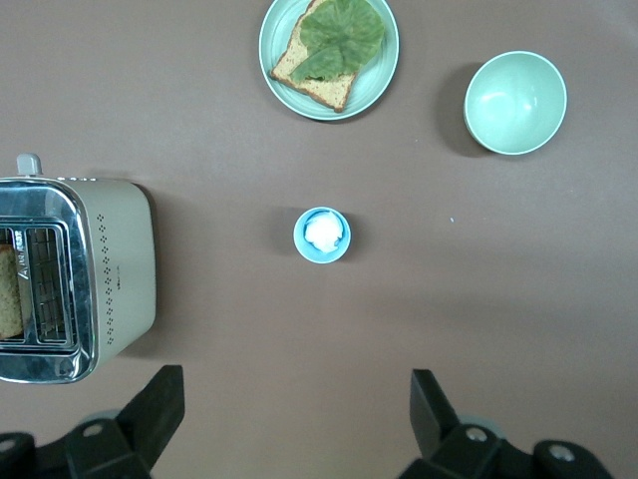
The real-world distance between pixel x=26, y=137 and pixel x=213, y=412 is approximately 0.541 m.
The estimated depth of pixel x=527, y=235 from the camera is 0.598 m.
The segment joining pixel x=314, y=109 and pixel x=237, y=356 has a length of 0.416 m.
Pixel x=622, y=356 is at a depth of 0.618 m.
